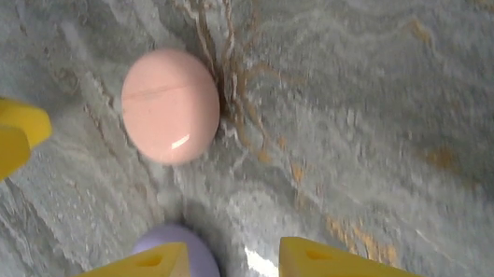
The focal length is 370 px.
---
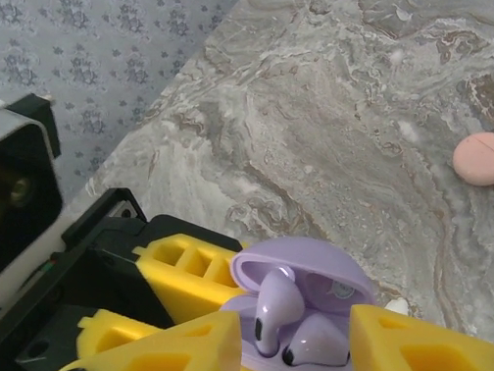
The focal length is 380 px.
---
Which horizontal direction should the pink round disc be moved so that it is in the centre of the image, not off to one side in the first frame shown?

right

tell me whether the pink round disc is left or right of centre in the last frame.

right

